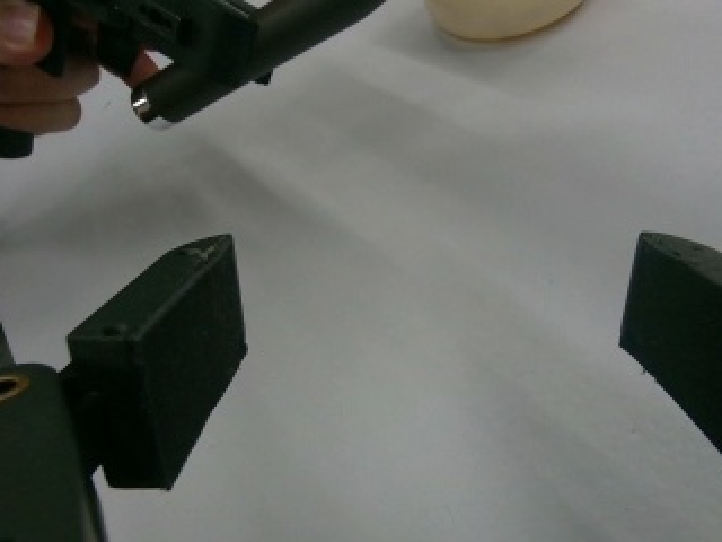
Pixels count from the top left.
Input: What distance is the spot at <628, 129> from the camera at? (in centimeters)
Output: 21 cm
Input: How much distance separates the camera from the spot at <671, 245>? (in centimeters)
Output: 8 cm
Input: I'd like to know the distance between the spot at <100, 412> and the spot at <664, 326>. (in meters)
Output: 0.09 m
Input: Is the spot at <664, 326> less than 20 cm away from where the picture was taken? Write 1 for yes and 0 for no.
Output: 1
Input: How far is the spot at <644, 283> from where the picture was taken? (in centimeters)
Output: 9 cm
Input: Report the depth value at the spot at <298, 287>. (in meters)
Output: 0.22 m
